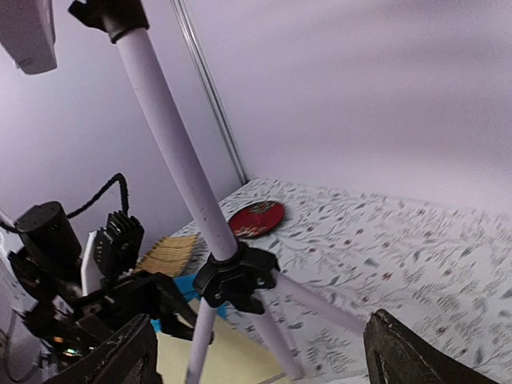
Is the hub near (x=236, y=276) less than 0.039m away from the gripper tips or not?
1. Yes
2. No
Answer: 2. No
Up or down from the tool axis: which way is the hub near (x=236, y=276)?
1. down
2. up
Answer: 1. down
